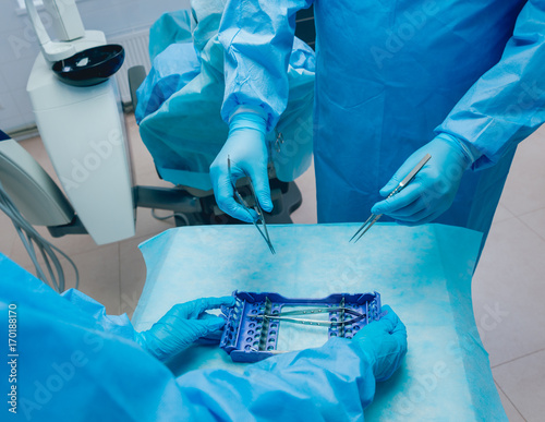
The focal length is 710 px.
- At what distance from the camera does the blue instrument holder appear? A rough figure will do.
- about 91 cm
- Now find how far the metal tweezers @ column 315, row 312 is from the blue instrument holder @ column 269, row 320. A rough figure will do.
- about 6 cm
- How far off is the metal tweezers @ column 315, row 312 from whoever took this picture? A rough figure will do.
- about 90 cm
